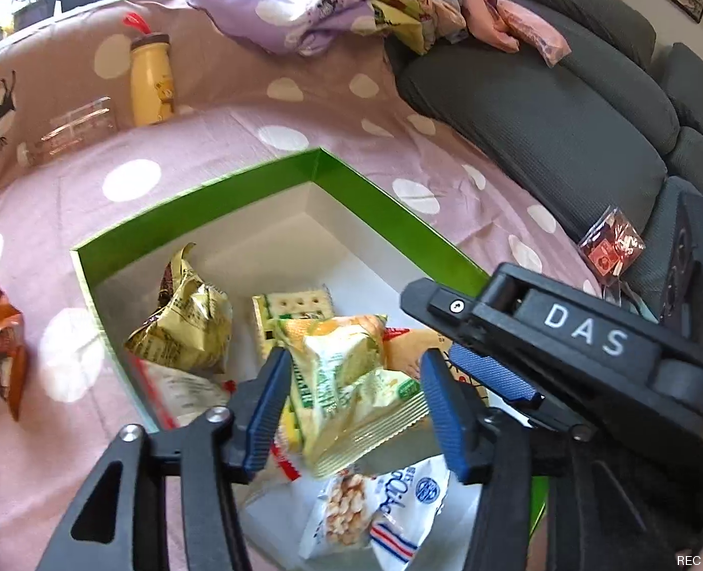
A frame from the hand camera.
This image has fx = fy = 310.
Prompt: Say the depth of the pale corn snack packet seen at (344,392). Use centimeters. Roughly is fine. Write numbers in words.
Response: fourteen centimetres

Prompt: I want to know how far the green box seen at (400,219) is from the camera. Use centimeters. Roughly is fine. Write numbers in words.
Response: twenty-two centimetres

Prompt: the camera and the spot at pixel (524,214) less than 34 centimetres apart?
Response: no

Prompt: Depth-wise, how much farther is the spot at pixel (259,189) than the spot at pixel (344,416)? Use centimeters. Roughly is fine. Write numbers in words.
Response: eight centimetres

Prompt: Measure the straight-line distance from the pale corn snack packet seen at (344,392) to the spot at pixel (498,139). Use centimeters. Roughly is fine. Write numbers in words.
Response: sixty-two centimetres

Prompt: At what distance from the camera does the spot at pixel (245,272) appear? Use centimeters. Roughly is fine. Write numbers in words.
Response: twenty-three centimetres

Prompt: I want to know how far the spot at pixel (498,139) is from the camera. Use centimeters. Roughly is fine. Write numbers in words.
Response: fifty-four centimetres

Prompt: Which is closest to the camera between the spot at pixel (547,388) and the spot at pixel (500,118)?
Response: the spot at pixel (547,388)

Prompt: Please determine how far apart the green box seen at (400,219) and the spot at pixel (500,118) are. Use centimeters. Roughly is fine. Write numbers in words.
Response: fifty-one centimetres

